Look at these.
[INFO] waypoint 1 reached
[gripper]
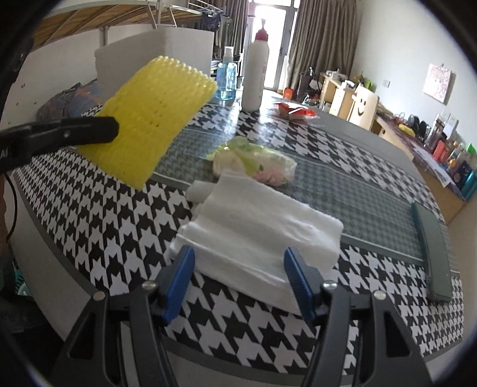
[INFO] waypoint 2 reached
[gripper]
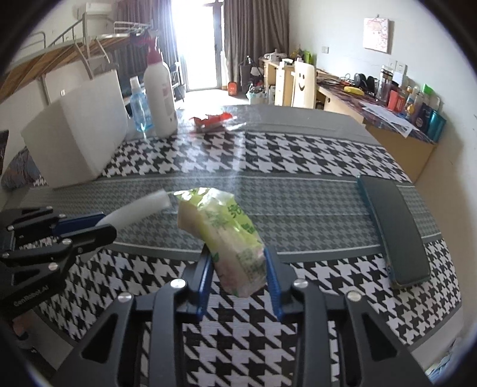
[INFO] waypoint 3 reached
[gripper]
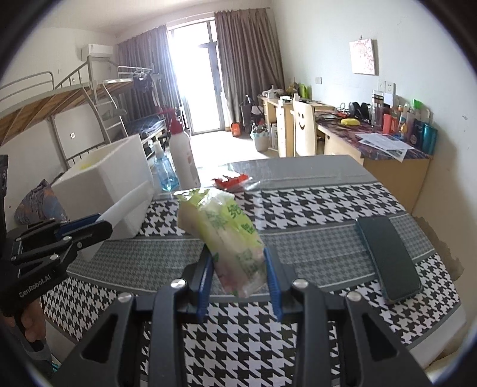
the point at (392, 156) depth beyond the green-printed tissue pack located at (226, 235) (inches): 15.0
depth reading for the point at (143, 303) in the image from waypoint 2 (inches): 2.5
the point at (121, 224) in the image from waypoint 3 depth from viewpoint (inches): 11.3
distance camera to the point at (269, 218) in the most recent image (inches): 12.5
